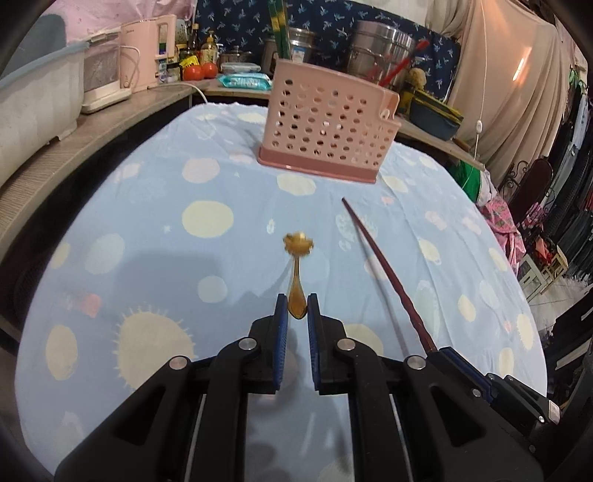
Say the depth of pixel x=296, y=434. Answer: 4.2 inches or so.
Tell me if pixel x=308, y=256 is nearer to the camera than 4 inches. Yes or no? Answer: no
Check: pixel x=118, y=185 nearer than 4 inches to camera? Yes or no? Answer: no
